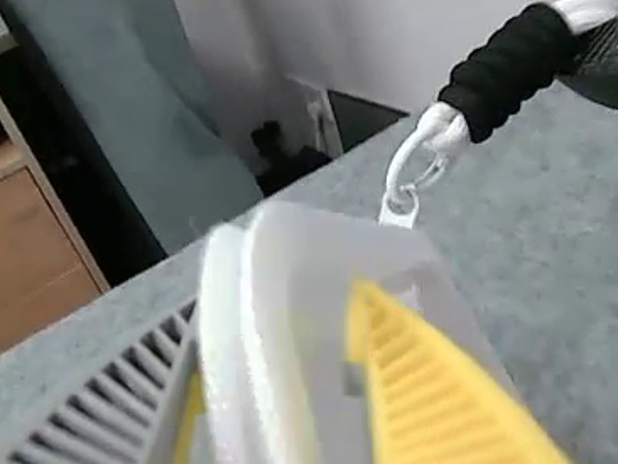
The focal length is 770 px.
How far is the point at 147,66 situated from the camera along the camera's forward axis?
1035mm

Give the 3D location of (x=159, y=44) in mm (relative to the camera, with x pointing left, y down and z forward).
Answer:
(207, -260, 1042)

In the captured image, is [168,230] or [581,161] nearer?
[581,161]

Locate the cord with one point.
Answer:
(509, 73)

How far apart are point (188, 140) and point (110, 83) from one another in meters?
0.14

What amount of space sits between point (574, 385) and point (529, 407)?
0.02 metres

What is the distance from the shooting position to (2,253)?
1145 mm

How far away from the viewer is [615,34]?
178mm

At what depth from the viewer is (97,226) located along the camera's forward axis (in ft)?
4.66

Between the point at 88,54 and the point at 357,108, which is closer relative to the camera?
the point at 88,54

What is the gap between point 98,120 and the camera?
1.06 m

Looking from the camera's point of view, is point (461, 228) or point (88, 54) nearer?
point (461, 228)

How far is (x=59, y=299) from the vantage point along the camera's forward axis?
47.43 inches

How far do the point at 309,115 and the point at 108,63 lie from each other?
0.59 metres

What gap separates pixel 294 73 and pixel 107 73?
1.791 feet

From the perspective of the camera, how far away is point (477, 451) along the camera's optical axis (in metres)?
0.09

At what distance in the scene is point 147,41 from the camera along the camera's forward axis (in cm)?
102.7

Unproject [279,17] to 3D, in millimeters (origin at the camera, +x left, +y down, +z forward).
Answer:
(56, -405, 1428)
